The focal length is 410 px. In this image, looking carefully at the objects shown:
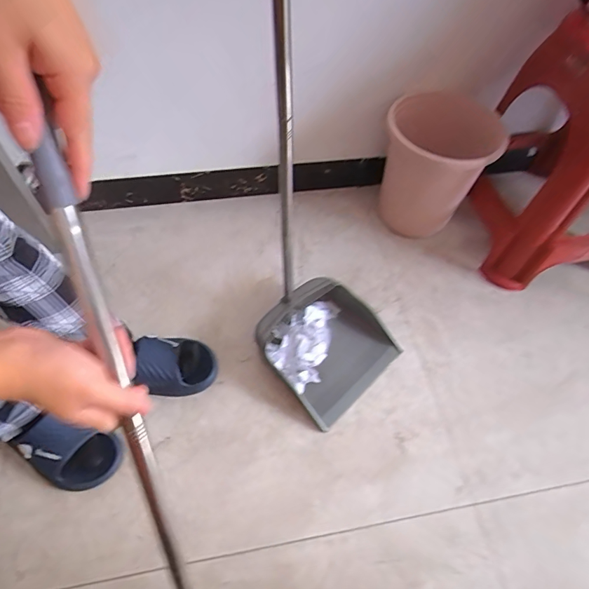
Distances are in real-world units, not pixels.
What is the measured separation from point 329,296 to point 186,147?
494 mm

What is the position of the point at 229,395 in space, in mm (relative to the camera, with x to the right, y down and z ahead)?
(-125, 196, 796)

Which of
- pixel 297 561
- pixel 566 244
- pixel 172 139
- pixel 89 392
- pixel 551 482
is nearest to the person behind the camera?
pixel 89 392

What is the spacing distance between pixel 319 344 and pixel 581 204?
0.55m

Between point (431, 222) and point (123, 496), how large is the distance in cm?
86.6

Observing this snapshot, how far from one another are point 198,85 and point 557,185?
0.75 meters

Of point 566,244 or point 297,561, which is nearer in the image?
point 297,561

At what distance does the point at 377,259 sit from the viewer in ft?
3.25

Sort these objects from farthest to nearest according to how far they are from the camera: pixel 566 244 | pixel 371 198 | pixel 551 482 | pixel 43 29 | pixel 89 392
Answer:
pixel 371 198, pixel 566 244, pixel 551 482, pixel 89 392, pixel 43 29

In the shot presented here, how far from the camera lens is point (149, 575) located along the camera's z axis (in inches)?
25.15

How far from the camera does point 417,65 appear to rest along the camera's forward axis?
39.45 inches

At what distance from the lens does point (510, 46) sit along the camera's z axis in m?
0.73

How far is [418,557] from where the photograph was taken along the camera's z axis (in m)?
0.66

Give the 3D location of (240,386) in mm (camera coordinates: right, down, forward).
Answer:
(-106, 180, 810)

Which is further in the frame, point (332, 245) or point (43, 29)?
point (332, 245)

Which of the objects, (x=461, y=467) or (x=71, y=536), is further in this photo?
(x=461, y=467)

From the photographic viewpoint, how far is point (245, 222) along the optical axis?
3.370 ft

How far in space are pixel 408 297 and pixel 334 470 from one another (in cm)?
41.2

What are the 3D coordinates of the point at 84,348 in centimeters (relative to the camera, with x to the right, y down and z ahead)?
(-15.5, 4.0, 30.4)

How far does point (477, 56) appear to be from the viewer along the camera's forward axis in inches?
32.53

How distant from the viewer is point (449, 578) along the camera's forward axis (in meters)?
0.65

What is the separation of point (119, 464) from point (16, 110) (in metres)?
0.65

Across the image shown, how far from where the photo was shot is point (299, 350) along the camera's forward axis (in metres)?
0.83
